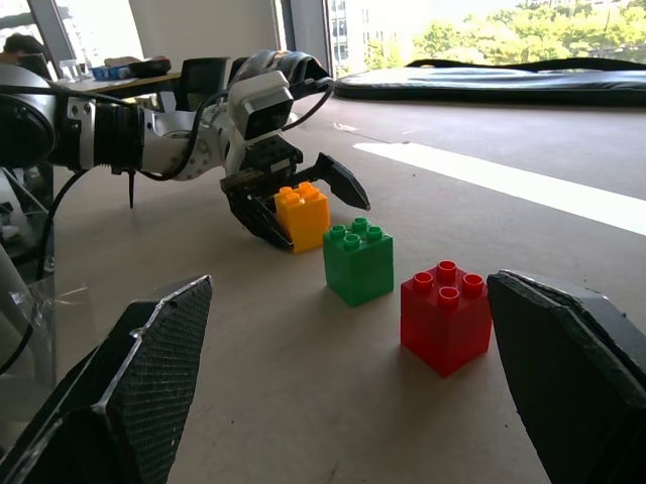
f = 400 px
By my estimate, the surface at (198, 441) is 173 mm from the camera.
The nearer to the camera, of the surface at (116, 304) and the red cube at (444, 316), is the red cube at (444, 316).
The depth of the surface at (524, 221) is 304 mm.
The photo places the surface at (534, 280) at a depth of 86 mm.
